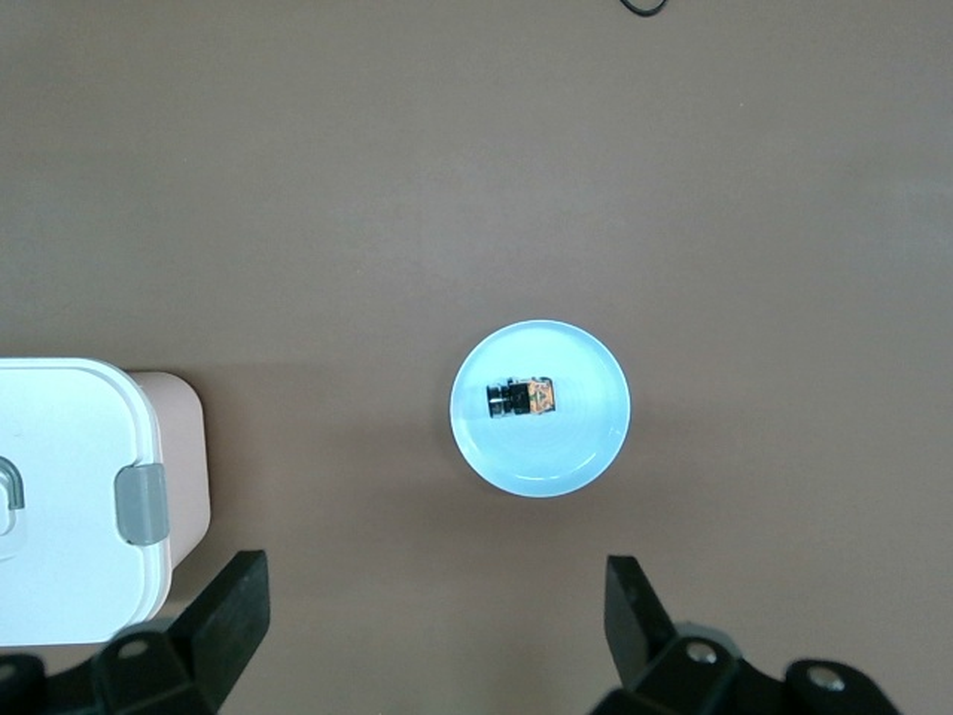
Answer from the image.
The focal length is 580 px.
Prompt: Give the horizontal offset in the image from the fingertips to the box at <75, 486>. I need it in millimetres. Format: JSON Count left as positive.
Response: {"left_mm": 313}

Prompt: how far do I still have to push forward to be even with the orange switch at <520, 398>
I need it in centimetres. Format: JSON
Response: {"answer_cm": 42.3}

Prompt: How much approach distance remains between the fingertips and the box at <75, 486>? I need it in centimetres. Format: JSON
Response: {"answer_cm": 29.2}

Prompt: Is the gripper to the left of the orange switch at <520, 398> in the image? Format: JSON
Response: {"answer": true}

